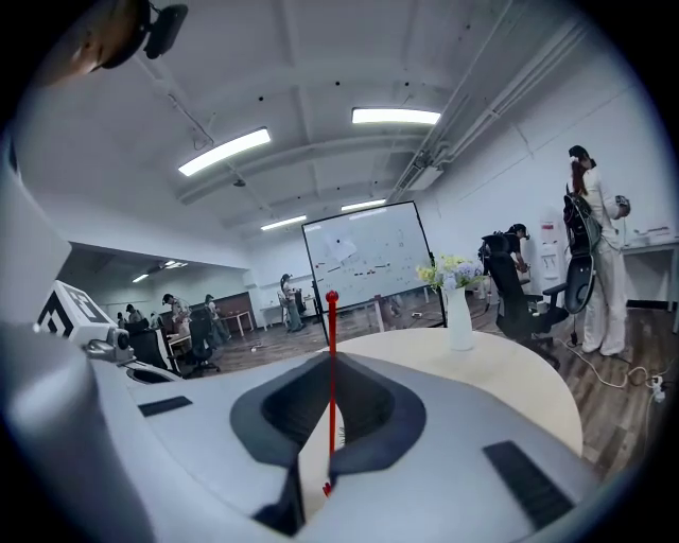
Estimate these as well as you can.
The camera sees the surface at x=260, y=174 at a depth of 2.46 metres.
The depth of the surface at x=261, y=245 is 4.60 metres.
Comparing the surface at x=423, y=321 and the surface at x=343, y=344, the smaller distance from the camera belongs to the surface at x=343, y=344.
